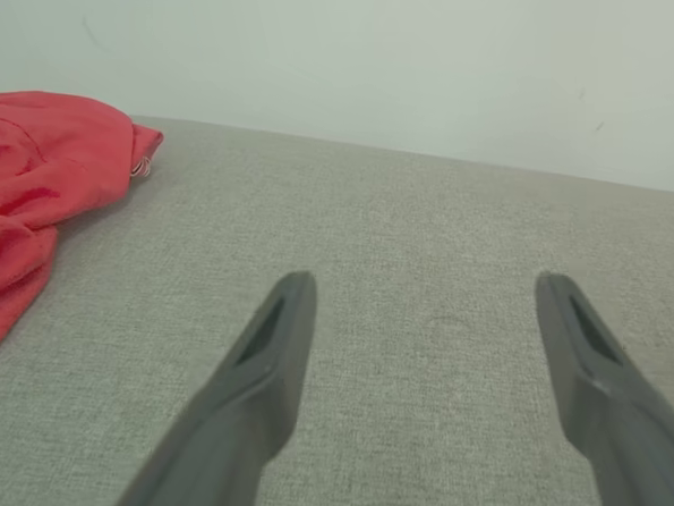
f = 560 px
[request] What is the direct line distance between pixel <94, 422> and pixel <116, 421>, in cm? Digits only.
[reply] 0.8
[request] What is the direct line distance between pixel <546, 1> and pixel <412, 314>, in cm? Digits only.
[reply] 45.3
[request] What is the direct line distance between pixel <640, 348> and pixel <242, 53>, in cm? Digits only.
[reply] 51.5
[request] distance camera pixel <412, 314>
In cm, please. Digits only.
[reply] 26.5
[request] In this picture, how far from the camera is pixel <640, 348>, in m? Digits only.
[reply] 0.254
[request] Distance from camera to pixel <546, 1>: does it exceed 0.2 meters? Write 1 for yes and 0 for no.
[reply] 1
